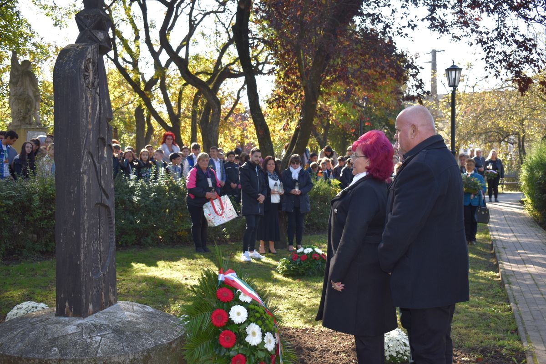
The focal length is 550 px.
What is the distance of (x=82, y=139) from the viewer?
14.5 ft

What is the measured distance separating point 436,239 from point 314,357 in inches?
86.4

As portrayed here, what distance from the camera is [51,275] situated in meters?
8.90

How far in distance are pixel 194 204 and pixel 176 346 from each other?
682 cm

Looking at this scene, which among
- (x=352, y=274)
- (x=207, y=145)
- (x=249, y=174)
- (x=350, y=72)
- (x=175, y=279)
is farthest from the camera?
(x=207, y=145)

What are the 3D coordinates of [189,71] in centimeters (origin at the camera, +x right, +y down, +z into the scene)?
(-268, -352, 1762)

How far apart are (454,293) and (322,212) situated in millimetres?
11392

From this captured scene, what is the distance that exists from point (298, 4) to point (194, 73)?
1506 cm

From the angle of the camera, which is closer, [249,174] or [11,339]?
[11,339]

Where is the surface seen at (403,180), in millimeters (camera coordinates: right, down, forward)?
(889, -8, 3758)

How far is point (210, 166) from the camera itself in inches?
508

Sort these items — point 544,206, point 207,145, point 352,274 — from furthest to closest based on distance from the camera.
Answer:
point 207,145
point 544,206
point 352,274

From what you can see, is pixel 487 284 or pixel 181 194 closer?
pixel 487 284

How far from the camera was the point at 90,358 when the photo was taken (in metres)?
3.95

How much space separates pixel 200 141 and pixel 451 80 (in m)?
27.7

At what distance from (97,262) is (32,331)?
2.32ft

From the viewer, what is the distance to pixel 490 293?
838 cm

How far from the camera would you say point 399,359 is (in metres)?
5.20

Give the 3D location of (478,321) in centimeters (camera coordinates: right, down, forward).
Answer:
(254, 173, 682)

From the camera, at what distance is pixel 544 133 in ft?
110

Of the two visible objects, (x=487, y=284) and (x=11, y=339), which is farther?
(x=487, y=284)

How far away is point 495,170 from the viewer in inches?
910

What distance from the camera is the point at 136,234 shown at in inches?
469
